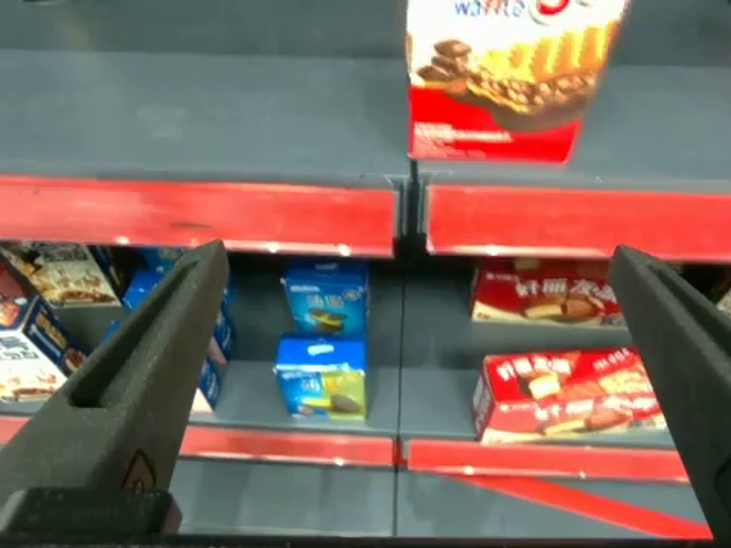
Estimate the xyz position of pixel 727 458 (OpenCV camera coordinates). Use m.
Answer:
(0.059, 0.030, 0.078)

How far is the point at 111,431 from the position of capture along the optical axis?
0.07m

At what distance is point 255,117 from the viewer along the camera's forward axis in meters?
0.35

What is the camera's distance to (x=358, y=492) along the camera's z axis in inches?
33.60

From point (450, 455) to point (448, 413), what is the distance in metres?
0.05

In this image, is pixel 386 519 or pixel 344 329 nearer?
pixel 344 329

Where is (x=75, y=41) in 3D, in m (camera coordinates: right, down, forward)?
(-0.235, -0.189, 0.409)

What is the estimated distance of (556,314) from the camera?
66.1 centimetres

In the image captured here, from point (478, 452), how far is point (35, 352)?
50.3 centimetres

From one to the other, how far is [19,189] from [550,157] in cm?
32.3

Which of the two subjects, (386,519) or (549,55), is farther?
(386,519)

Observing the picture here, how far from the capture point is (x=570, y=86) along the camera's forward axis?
0.25m

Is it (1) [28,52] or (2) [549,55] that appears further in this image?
(1) [28,52]

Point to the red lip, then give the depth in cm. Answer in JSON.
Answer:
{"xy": [145, 206], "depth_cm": 30.7}

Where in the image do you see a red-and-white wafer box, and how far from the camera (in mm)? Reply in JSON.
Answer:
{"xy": [506, 76], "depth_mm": 249}

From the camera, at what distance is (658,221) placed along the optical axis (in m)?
0.28

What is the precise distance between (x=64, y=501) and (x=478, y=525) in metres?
0.88

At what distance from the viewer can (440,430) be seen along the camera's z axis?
0.59 m

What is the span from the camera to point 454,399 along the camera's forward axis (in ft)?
2.02
